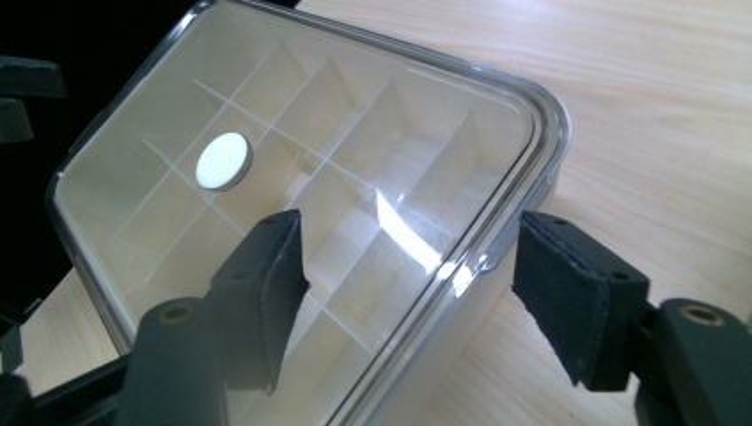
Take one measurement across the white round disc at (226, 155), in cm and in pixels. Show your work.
Physical size ≈ 3.3 cm
Edge pixels: (210, 188), (237, 134)
Size in the image = √((237 − 210)² + (188 − 134)²) = 60 px
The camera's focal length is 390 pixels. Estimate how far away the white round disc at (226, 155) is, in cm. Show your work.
Distance = focal length × physical size ÷ size in the image = 390 × 3.3 ÷ 60 = 21.4 cm
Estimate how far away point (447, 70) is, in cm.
18.9
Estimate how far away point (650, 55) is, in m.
0.226
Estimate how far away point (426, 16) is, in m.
0.313
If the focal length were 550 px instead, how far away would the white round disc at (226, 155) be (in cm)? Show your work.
Distance = focal length × physical size ÷ size in the image = 550 × 3.3 ÷ 60 = 30.2 cm
